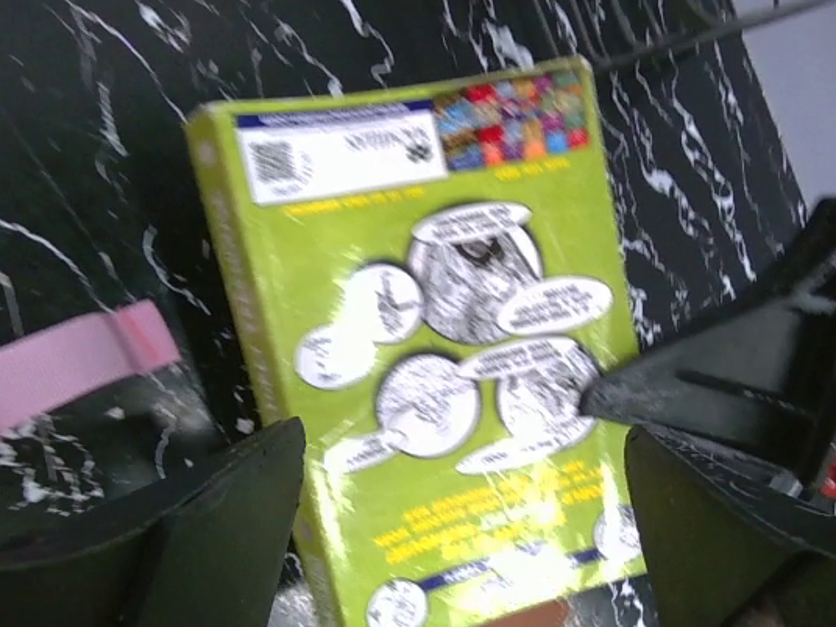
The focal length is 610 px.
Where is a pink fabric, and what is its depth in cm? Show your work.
Position in the image: (53, 367)
Endpoints: (38, 332), (71, 400)
Apparent size = √((71 - 38)² + (400 - 332)²) = 76 px
Real size ≈ 2.6 cm
Distance from the camera = focal length · real size / apparent size = 610 · 2.6 / 76 = 20.9 cm
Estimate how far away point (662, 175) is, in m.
0.430
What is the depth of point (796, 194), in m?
0.535
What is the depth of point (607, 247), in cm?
22.6
